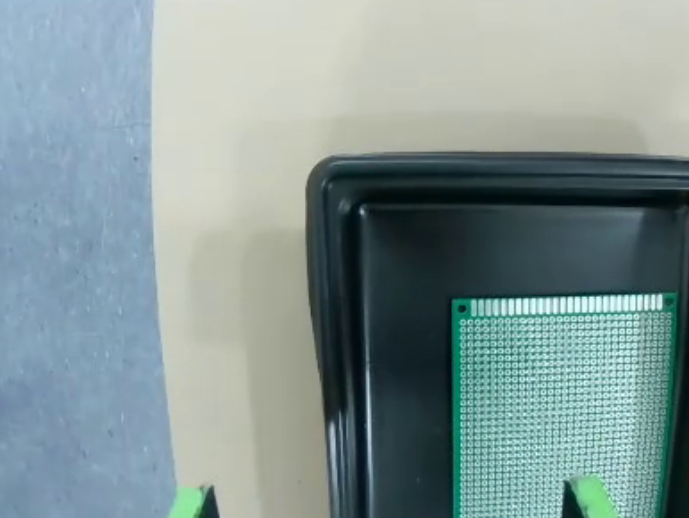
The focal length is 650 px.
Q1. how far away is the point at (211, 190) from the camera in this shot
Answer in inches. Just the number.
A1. 8.3

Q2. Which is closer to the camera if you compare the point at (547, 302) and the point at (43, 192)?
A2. point at (547, 302)

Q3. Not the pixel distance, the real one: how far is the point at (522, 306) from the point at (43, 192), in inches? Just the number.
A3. 42.9

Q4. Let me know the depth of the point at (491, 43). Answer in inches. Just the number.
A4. 8.0

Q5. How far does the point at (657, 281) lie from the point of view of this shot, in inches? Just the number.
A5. 8.0

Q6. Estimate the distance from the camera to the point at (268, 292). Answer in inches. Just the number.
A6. 8.4

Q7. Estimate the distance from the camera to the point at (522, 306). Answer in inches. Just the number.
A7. 8.1

